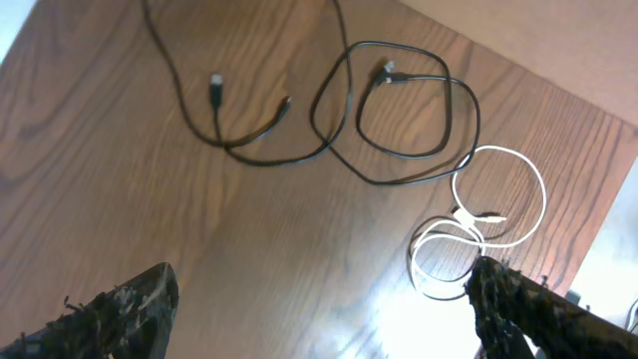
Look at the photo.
How much distance separates the camera from pixel (465, 203)? Reply in plain English.
I'd say 42.6 cm.
Is pixel (348, 135) out past 100 cm from the camera? (yes/no)
no
From the viewpoint of this shot, is pixel (333, 319) under 70 cm away? (yes/no)
yes
Tell me how far into the scene pixel (335, 315) sits, measured from the camera. Reply in plain English.
The depth is 42.2 cm.
Along the viewing direction, how far away is pixel (309, 146)? Reply in plain English.
It's about 42.8 cm away.
How far off is pixel (25, 310) from whoever took this picture? Reply in plain English.
Roughly 42.0 cm from the viewpoint.
Determine the distance from pixel (333, 319) to pixel (25, 310). Reply in plain English.
Close to 40.3 cm.
